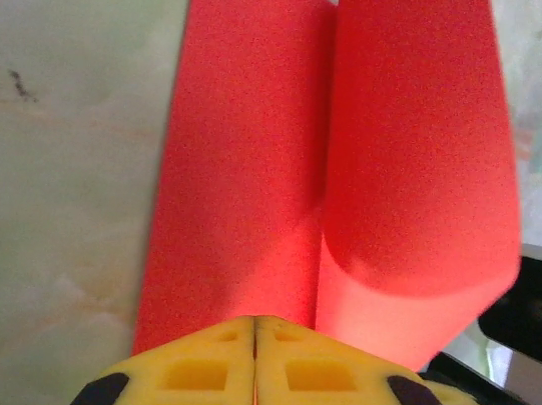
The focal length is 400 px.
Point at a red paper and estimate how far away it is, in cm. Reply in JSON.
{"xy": [417, 232], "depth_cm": 7.9}
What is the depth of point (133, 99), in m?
0.07
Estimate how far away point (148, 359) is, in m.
0.07
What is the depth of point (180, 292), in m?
0.09
